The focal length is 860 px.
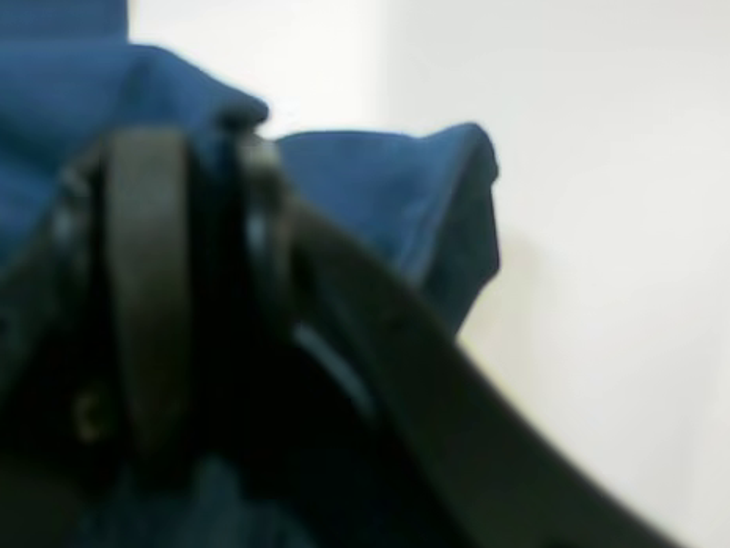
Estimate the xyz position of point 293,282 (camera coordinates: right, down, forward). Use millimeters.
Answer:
(-8, 1, 92)

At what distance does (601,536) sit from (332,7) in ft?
0.571

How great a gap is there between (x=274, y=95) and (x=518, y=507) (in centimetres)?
15.2

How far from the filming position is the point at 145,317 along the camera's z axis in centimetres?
9.2

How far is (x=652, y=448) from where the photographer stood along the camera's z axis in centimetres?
21.6

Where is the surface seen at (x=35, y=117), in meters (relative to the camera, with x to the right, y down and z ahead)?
(-0.064, -0.031, 0.159)

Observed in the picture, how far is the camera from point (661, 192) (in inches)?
9.30

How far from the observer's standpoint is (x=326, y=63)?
8.23 inches

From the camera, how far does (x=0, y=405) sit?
0.070 meters

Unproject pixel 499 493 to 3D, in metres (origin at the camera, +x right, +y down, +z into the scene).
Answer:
(0.009, 0.016, 0.066)

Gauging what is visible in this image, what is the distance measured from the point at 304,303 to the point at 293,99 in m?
0.121

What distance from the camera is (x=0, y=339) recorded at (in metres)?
0.078

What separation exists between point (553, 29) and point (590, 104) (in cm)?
2.2

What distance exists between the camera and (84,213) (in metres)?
0.094

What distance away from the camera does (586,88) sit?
0.236m

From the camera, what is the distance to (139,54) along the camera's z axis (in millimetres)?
169

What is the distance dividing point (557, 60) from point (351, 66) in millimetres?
57
